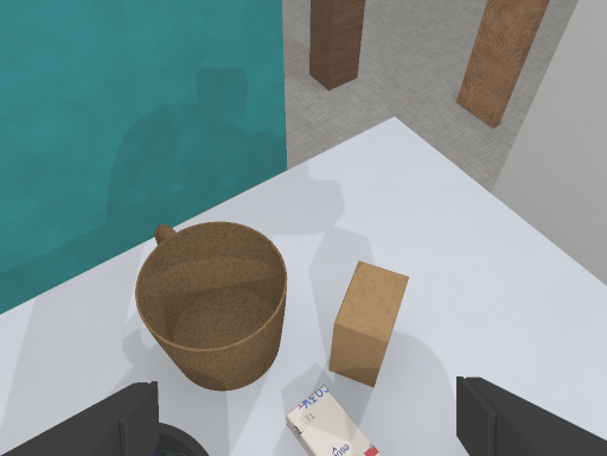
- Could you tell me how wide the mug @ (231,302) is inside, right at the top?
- 0.079 m.
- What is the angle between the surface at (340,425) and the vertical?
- 90 deg.
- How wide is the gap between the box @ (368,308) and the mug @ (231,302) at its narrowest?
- 0.029 m.
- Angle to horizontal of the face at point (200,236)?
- 87 deg.
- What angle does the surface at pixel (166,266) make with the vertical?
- 4 deg.
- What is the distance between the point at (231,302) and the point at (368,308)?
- 0.109 m.
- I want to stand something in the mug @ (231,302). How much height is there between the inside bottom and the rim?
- 0.066 m.
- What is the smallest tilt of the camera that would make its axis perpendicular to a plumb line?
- 52 deg.
